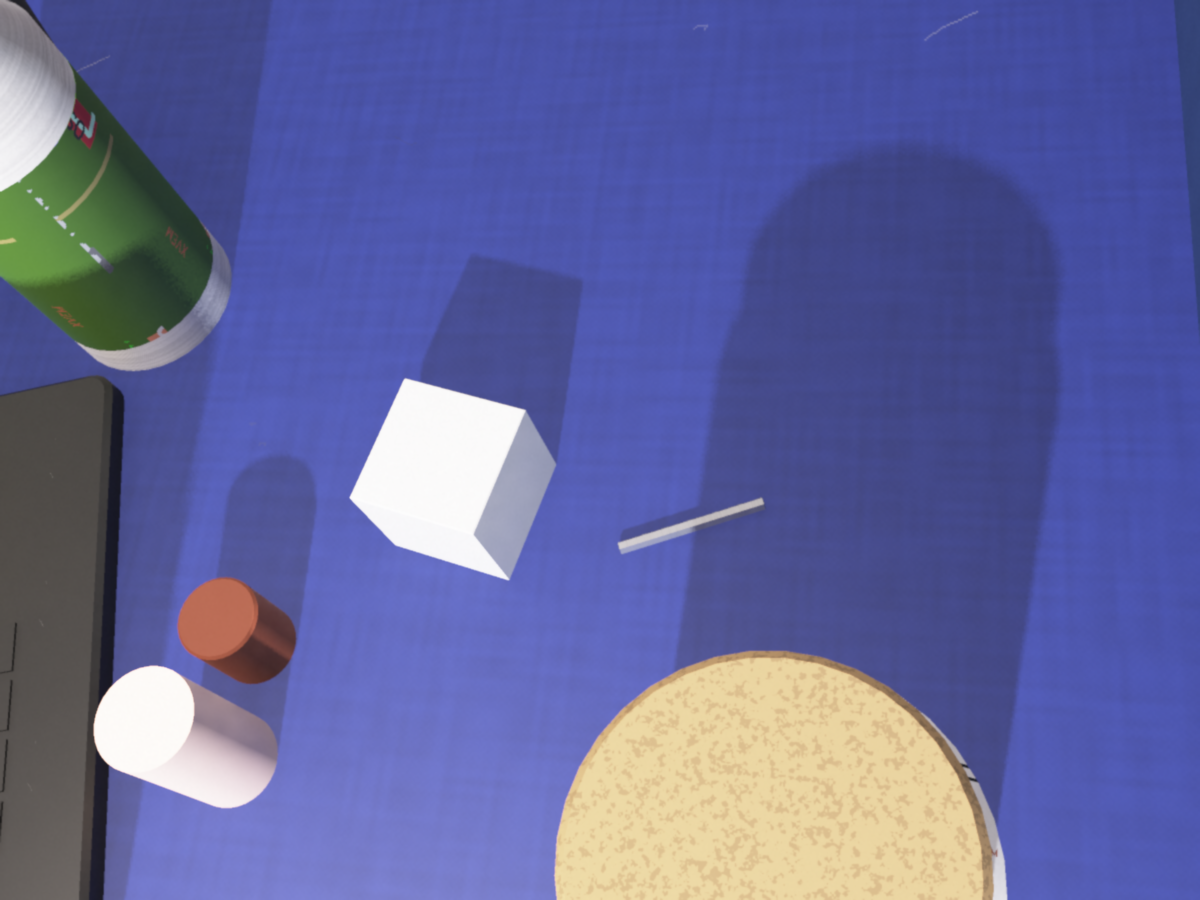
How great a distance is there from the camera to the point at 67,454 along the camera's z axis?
45.2 cm

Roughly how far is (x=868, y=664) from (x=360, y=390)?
0.631 ft

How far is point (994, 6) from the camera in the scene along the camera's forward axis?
467mm

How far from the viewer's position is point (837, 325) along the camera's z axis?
0.428m

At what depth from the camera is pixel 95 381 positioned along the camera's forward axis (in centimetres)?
46.3

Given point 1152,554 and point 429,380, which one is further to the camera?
point 429,380

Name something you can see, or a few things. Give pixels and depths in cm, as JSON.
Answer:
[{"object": "block", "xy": [455, 477], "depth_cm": 38.6}]

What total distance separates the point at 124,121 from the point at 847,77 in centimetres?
28.2

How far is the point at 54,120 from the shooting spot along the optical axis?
383 millimetres

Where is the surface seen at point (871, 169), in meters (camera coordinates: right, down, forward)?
(0.092, -0.095, 0.449)

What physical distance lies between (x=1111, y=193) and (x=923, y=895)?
10.57 inches

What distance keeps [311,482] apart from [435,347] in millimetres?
62

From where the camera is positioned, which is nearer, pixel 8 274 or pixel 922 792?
pixel 922 792

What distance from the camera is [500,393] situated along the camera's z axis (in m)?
0.442

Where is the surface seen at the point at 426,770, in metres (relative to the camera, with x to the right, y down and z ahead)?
(-0.051, 0.095, 0.394)

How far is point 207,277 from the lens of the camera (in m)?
0.466

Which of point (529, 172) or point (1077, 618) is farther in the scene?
point (529, 172)

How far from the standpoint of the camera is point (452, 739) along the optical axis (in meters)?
0.396
